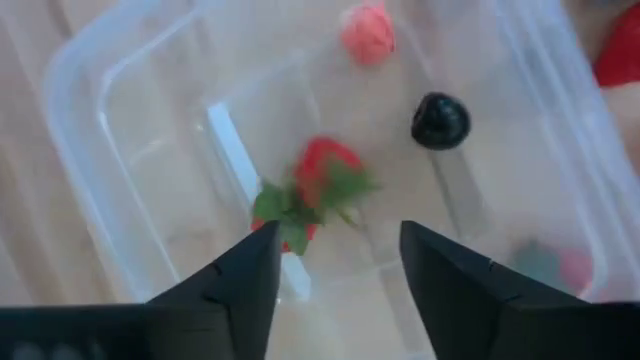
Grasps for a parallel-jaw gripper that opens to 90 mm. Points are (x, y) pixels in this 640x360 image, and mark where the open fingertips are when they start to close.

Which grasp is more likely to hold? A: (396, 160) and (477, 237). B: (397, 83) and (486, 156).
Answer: B

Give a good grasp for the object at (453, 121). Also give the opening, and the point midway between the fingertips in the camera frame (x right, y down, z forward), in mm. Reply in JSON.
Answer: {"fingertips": [[428, 70], [451, 169]], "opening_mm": 48, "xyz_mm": [59, -29, 157]}

